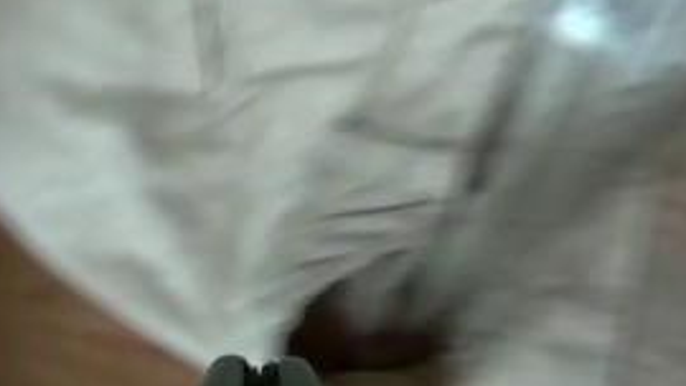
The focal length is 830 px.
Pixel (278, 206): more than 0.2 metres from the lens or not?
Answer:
Yes.
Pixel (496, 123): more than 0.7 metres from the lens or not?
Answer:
No.
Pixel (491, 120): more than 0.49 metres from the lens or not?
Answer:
No.
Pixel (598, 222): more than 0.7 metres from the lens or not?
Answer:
No.
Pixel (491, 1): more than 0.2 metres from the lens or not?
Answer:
Yes.
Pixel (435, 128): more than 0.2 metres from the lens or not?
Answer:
Yes.
